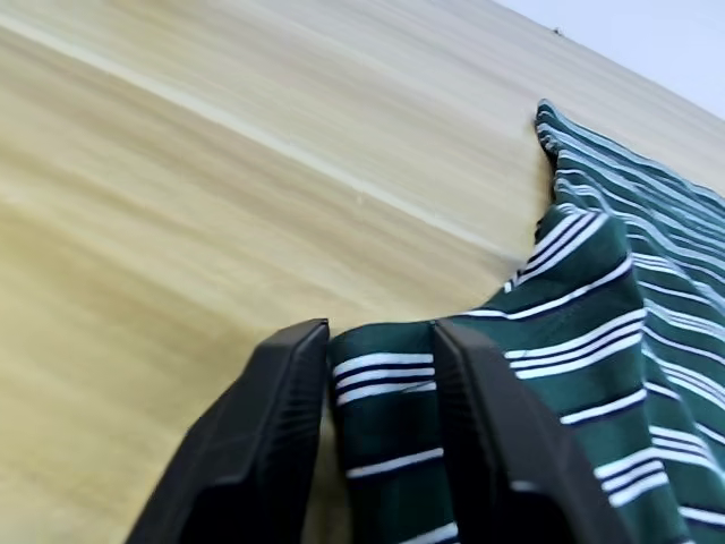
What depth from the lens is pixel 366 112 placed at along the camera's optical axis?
19.5cm

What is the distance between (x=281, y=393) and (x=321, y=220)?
85 mm

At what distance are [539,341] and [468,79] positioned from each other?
257mm

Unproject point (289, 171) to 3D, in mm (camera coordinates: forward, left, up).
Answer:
(145, 34, 52)

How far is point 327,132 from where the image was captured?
6.75 inches

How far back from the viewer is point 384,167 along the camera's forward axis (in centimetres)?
16.8

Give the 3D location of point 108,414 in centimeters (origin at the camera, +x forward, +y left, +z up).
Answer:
(8.2, 6.2, -2.9)

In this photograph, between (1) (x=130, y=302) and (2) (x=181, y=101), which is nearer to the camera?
(1) (x=130, y=302)

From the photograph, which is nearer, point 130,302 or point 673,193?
point 130,302

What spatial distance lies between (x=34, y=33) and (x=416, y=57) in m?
0.240

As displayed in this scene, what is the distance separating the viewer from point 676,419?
0.356ft

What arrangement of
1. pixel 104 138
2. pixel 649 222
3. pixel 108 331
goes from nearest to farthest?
pixel 108 331
pixel 104 138
pixel 649 222

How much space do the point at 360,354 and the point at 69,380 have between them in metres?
0.072

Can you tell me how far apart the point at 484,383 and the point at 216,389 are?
68 mm

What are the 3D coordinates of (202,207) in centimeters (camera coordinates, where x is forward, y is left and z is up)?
(12.1, 5.9, 3.0)

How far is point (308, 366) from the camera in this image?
3.07 inches

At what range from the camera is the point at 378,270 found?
5.06 inches

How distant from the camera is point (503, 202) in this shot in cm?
18.2

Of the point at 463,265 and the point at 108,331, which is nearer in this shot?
the point at 108,331

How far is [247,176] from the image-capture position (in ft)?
0.449

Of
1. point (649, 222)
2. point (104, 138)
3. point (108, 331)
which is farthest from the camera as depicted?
point (649, 222)

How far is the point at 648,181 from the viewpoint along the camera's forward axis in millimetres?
255
